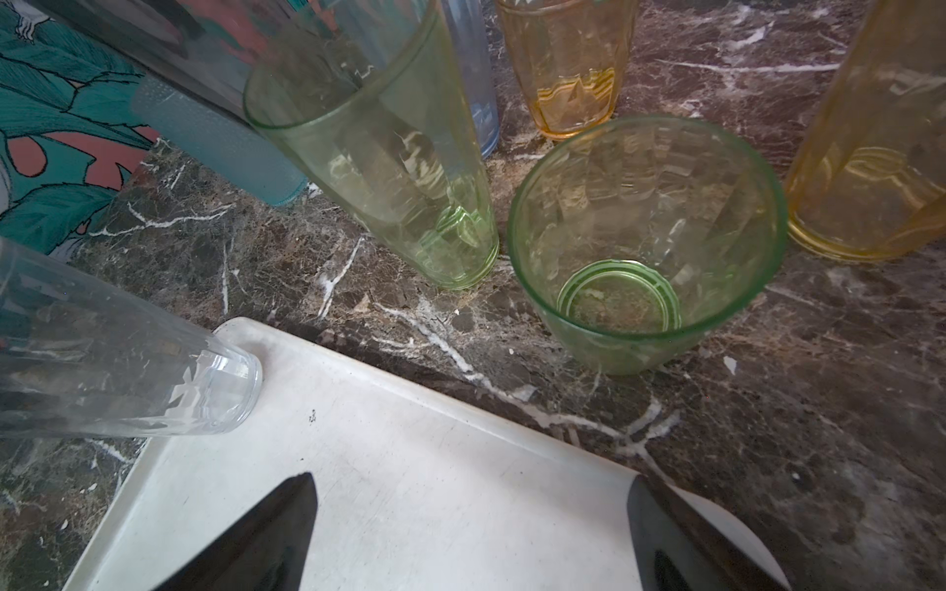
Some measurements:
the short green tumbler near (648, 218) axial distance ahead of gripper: 9.8 centimetres
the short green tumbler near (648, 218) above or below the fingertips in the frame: above
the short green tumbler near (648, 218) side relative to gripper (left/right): right
